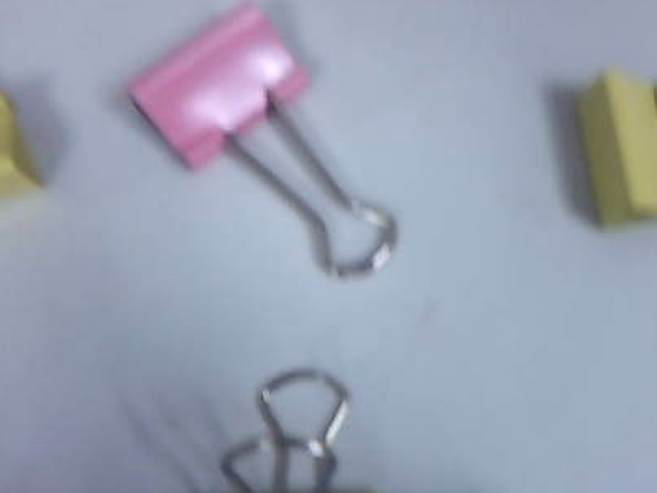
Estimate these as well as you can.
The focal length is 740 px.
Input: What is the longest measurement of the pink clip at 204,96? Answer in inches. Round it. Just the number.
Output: 1
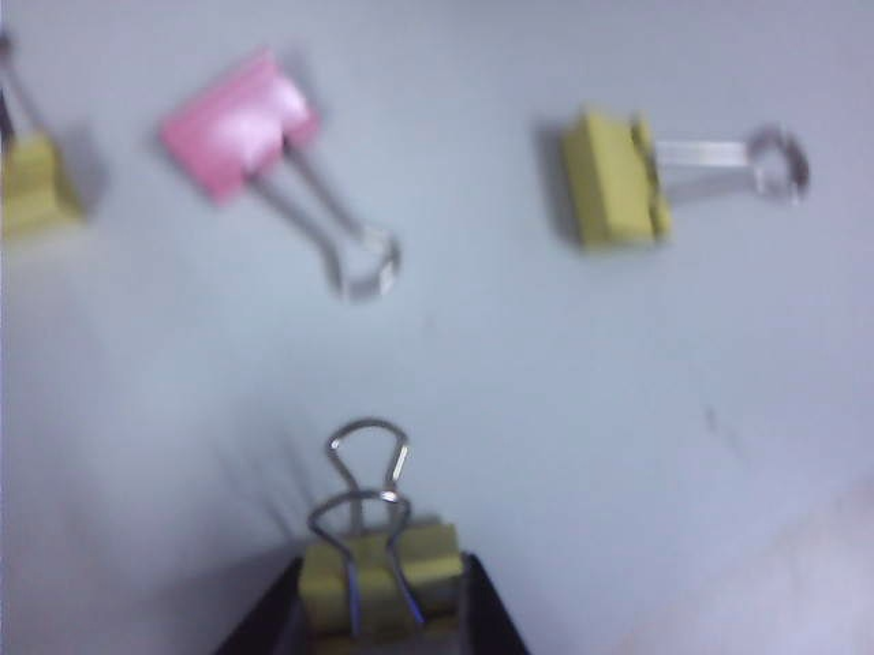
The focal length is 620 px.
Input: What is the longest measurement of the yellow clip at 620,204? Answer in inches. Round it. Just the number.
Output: 1
